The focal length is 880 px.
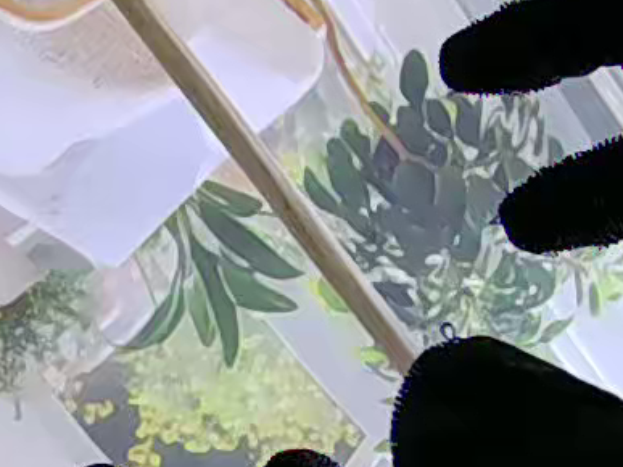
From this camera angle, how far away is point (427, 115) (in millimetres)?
804

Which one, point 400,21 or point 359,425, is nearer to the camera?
point 359,425

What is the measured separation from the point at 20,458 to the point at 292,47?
0.399 metres

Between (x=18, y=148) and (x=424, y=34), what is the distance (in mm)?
381

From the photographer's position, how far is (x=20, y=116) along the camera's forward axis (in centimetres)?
60.2

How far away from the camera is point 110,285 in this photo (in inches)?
23.28

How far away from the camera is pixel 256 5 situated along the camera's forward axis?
728 mm

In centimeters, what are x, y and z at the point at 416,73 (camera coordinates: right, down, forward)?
(8.1, -13.4, 80.5)

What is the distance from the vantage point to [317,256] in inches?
16.96

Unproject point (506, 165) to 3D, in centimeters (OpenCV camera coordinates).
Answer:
(16.0, -5.7, 83.7)

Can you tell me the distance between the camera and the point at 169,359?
0.595m

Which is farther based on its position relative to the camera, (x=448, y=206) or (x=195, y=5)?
(x=448, y=206)

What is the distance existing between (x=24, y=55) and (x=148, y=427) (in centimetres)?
28.0

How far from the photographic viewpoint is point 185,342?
607 mm

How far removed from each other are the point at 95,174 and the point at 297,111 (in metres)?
0.190

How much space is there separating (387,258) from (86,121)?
0.277 m

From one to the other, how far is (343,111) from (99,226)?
0.248 m

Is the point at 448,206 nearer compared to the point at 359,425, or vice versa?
the point at 359,425

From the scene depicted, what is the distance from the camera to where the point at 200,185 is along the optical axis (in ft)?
2.175

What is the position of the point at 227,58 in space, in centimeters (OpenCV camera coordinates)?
(-6.7, -13.6, 70.3)

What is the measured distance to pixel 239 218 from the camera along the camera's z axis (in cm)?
66.9
